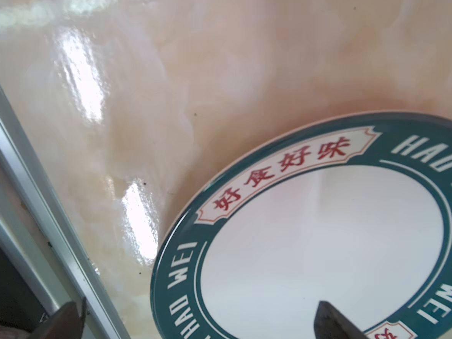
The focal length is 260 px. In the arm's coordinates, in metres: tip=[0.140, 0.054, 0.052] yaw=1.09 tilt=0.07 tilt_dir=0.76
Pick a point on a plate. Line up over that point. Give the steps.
Plate: at (369, 213)
Going straight down, the gripper lands at: (194, 251)
Error right in the image ≈ 0.087 m
Error up in the image ≈ 0.010 m
Image right, in the arm's axes = (cos(yaw), sin(yaw)) = (cos(1.09), sin(1.09)) = (0.462, 0.887)
Image up, in the arm's axes = (-sin(yaw), cos(yaw)) = (-0.887, 0.462)
Move = error right · image right + error up · image up = 0.087 · (0.462, 0.887) + 0.010 · (-0.887, 0.462) = (0.031, 0.082) m
Target = tip + move = (0.140, 0.054) + (0.031, 0.082) = (0.171, 0.136) m
Length of the move = √(0.031² + 0.082²) = 0.088 m
Lined up before moving (within 0.02 m)? 0.088 ≥ 0.02, so no
